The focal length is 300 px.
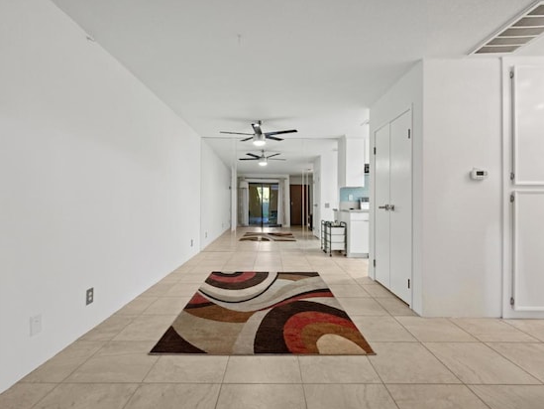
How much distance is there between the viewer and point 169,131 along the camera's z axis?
4440 millimetres

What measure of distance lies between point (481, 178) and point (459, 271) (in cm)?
90

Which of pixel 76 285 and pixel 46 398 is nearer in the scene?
pixel 46 398

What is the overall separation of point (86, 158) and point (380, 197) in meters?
3.29

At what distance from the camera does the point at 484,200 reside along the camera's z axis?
2.87 m

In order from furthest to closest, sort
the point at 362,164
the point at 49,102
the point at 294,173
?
the point at 294,173 → the point at 362,164 → the point at 49,102

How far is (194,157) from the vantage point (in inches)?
228

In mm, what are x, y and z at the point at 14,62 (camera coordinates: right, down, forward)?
(-1521, -839, 1753)

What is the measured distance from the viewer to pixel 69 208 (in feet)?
7.32

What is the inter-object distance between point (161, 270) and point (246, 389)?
8.80ft

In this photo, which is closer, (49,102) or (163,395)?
(163,395)

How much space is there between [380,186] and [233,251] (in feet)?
11.2

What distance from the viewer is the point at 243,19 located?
222cm

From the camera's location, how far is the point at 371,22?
227cm

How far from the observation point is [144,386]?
1.78 metres

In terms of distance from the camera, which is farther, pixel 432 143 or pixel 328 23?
pixel 432 143

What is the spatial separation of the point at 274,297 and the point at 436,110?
253 cm

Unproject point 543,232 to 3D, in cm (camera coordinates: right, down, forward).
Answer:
(251, 26, 282)

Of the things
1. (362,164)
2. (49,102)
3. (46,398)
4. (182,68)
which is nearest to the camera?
(46,398)

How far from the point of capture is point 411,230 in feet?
10.1

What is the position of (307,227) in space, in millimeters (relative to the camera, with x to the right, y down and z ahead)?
(1032, 677, 8784)

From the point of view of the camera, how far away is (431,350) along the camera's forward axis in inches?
88.1

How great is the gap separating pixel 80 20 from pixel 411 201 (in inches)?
129
